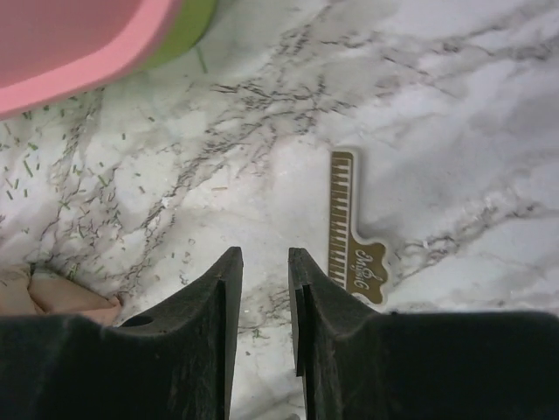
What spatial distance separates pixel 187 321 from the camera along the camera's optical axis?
0.074 meters

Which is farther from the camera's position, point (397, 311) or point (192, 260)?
point (192, 260)

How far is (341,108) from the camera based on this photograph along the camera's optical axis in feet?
0.695

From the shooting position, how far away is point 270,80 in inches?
8.69

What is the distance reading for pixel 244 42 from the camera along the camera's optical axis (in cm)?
22.0

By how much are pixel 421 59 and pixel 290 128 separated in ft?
0.282

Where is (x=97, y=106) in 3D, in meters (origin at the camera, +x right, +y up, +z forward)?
(-0.143, 0.082, 0.266)

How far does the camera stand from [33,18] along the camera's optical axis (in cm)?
13.3

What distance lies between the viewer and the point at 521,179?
19.1 cm

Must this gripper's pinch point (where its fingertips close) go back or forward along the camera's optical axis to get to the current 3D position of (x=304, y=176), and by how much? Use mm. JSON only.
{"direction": "forward", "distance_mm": 80}

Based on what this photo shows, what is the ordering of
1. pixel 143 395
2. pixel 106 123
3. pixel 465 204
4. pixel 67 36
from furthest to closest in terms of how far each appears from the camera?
pixel 106 123 > pixel 465 204 > pixel 67 36 > pixel 143 395

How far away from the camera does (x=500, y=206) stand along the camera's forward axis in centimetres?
19.8

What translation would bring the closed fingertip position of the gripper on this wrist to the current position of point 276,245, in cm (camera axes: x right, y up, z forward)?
(0.3, -0.6, 9.8)

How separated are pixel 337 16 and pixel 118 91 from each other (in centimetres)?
16.8

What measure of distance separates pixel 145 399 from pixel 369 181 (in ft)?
0.624

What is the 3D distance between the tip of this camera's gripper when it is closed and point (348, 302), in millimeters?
66

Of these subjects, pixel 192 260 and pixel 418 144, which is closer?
pixel 418 144

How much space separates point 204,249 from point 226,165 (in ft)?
0.227

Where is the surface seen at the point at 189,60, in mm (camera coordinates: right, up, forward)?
(-63, 103, 234)

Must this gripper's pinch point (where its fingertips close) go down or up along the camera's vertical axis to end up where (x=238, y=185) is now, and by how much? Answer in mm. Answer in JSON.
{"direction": "up", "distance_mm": 37}

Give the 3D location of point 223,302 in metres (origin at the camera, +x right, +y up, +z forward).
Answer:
(-0.016, -0.025, 0.096)

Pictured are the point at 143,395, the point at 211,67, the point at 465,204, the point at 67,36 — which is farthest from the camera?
the point at 211,67

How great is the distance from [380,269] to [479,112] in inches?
4.14

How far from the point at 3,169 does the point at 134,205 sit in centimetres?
14.6

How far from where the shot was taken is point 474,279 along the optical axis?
0.212 metres

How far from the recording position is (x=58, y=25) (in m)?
0.140
